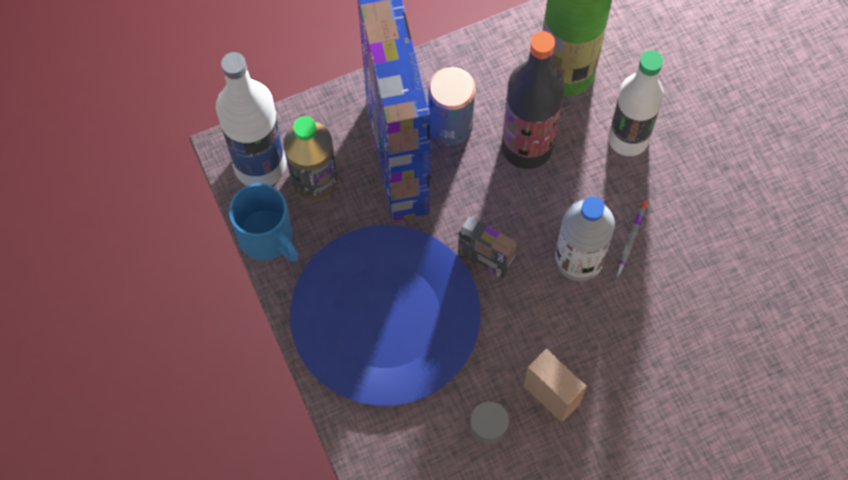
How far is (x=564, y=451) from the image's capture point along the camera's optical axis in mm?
1885

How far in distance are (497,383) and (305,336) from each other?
27.1 centimetres

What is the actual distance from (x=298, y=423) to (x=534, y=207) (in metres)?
0.782

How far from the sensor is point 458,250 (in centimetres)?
197.9

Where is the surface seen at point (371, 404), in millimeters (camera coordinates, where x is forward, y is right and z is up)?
(1895, -71, -222)

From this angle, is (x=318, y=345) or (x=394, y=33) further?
(x=318, y=345)

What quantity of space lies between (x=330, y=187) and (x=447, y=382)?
0.333 metres

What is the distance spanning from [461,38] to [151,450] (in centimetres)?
98.5

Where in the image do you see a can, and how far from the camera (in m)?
[451, 106], 1.944 m

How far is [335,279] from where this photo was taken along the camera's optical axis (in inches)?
77.57

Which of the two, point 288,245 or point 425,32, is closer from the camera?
point 288,245

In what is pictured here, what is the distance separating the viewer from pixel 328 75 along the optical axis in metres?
2.850

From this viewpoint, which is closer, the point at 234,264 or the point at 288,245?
the point at 288,245

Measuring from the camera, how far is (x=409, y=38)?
1767 mm

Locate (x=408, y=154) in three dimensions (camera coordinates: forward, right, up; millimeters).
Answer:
(1817, -20, 111)

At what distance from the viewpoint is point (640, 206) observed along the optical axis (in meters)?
2.012

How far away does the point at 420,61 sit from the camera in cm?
210.9

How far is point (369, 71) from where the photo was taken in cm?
185.9
